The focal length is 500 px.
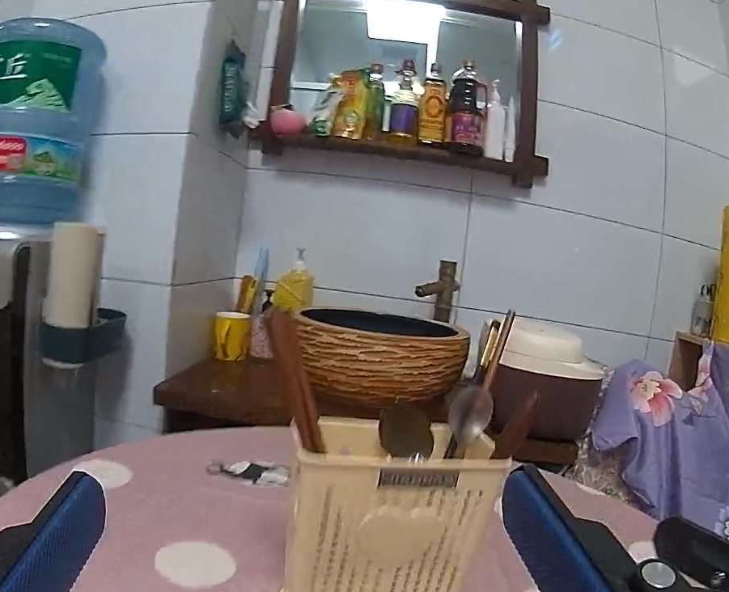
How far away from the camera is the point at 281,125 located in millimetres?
1179

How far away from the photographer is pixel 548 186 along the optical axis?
1.260 metres

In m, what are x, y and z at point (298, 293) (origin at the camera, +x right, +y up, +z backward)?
(-0.163, 0.007, -1.230)

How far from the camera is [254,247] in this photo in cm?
129.4

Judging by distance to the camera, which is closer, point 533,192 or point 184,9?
point 184,9

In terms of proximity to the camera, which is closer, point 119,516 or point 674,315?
point 119,516

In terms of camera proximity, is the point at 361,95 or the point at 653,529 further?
the point at 361,95

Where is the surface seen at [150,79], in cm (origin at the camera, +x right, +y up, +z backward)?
(-41.7, 44.8, -87.1)

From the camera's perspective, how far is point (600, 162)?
1.248 meters

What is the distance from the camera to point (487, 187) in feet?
4.155

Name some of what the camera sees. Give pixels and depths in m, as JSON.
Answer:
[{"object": "woven basin", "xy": [380, 354], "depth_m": 0.861}, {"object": "cream perforated utensil basket", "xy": [388, 548], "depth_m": 0.295}]

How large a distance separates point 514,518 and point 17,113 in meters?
0.900

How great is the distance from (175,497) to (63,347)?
1.256ft

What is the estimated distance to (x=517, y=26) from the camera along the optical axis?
4.000 ft

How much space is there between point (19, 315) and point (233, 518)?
19.46 inches

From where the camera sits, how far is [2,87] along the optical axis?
629mm

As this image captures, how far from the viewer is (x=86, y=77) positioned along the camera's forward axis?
0.749 meters

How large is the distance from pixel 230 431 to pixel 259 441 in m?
0.052
